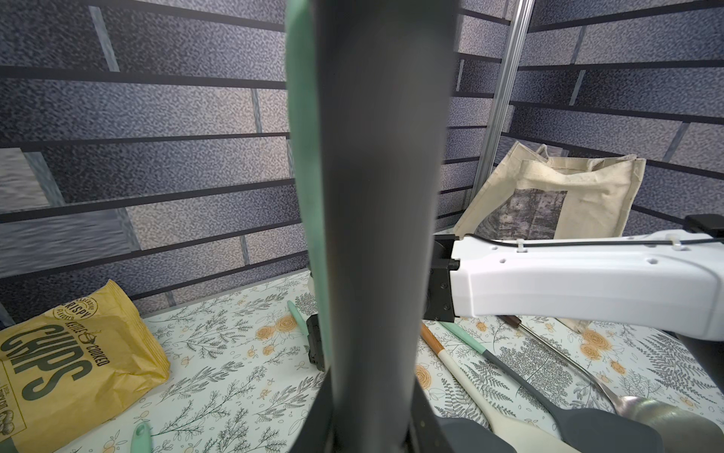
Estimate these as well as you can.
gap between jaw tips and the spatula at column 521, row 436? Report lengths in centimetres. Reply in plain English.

From the end effector fingertips to the spatula at column 521, row 436 it is 37.5 cm.

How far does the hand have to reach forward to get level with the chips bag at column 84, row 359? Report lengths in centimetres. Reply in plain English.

Along the tool axis, the chips bag at column 84, row 359 sits beyond the tool tip by 15.5 cm.

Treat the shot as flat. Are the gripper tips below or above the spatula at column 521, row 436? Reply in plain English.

In the shot, the gripper tips are above the spatula at column 521, row 436.

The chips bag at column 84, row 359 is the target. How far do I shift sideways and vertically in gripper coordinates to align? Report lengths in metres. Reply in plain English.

Aligning the claw with the chips bag at column 84, row 359 in the gripper's own frame takes 0.361 m to the left and 0.202 m down.

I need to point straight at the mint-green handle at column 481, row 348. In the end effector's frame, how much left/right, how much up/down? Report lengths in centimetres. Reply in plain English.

The sideways and vertical offset from the gripper's axis to the mint-green handle at column 481, row 348 is 20.1 cm to the right and 29.1 cm down.

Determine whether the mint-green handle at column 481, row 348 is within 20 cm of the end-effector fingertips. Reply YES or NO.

NO

